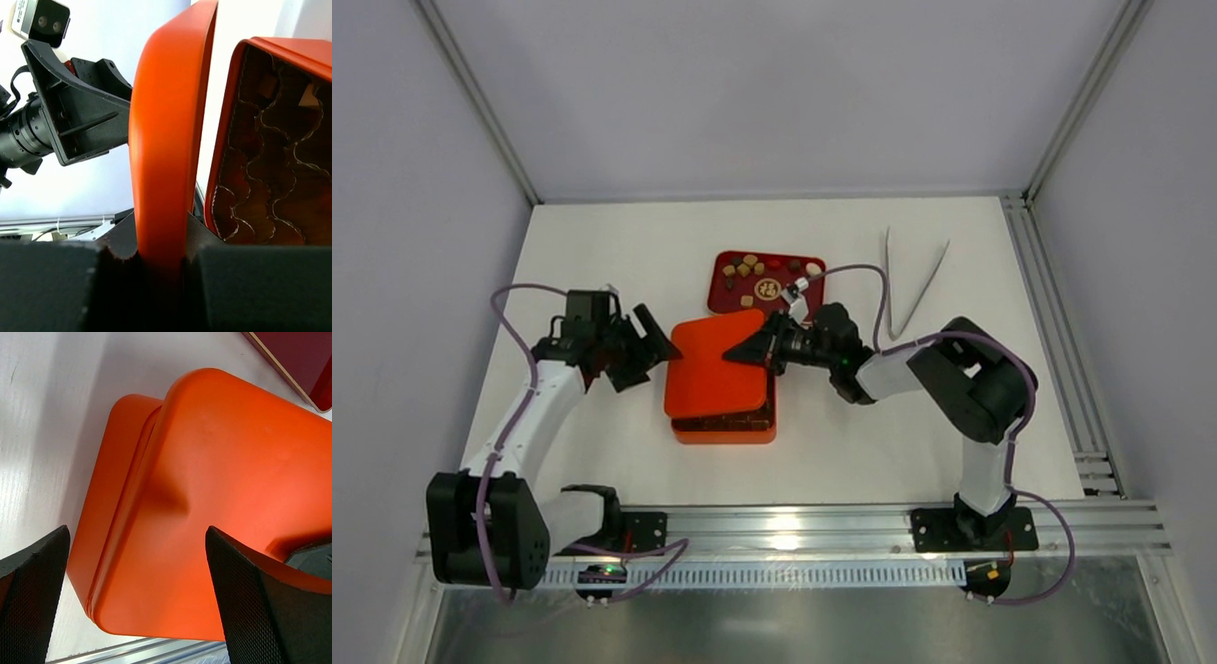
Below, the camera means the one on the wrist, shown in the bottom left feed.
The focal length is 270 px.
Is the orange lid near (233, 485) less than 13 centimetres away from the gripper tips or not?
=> Yes
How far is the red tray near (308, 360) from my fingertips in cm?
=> Around 29.5 centimetres
